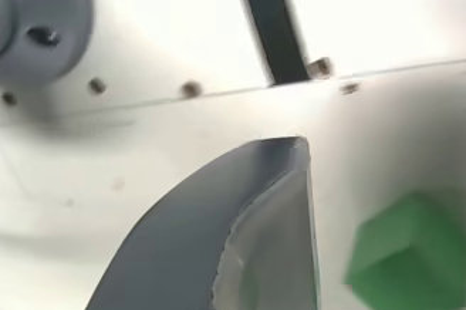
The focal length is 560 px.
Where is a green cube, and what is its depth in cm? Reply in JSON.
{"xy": [409, 270], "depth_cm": 23.0}
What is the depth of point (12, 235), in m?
0.36
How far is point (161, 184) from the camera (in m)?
0.29
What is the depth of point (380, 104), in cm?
23.4
